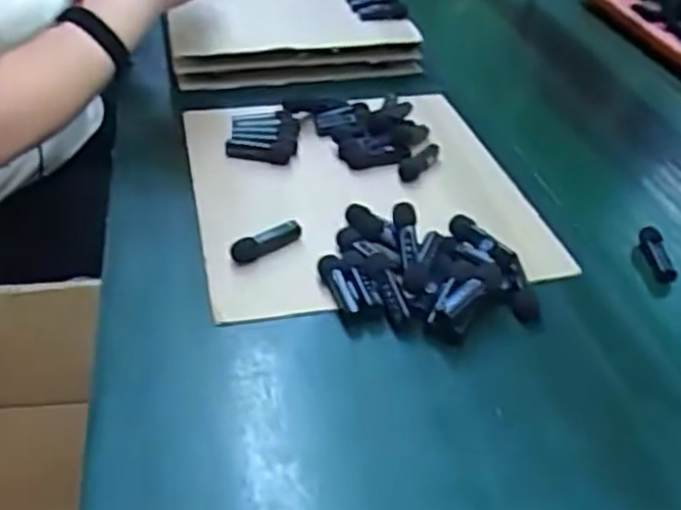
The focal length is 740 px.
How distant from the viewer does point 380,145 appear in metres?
0.744

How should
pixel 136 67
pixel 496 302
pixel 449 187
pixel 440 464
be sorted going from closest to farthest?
pixel 440 464, pixel 496 302, pixel 449 187, pixel 136 67

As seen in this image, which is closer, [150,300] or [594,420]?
[594,420]

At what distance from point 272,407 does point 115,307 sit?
0.185 metres

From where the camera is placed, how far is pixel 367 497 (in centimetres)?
43.1

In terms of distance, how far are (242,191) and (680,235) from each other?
0.409 meters

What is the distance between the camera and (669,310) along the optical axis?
1.978 ft

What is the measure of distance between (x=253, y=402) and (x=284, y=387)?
25 millimetres

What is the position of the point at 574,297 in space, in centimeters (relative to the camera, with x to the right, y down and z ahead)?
(18.4, 3.3, 57.6)

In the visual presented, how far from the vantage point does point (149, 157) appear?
0.777 m

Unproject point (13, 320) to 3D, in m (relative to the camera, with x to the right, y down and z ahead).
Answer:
(-0.306, 0.062, 0.715)

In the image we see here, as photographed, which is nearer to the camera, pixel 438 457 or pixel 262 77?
pixel 438 457

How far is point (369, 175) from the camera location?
0.707m

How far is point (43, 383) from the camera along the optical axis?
771 mm

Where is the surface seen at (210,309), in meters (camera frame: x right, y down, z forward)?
(-0.096, 0.040, 0.555)

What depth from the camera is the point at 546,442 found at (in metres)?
0.462

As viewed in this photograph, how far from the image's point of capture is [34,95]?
2.327 ft

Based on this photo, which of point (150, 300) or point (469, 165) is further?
point (469, 165)

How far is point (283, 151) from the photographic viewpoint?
0.738 meters

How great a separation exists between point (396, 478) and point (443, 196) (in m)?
0.331

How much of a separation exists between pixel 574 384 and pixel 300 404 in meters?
0.187

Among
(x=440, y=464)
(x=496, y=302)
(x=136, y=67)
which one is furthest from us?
(x=136, y=67)

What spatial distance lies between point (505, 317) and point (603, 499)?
15.4 cm
